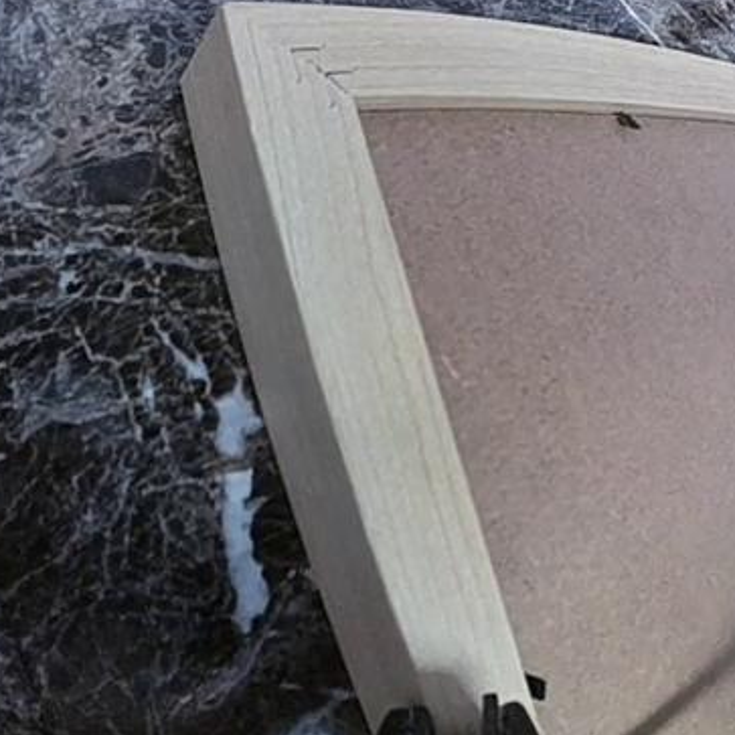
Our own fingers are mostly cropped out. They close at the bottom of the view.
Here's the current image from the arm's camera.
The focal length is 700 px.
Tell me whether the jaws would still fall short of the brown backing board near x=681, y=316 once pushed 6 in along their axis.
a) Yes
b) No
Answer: b)
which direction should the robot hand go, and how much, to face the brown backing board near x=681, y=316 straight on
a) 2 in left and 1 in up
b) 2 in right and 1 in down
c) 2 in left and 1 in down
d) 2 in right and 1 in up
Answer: d)
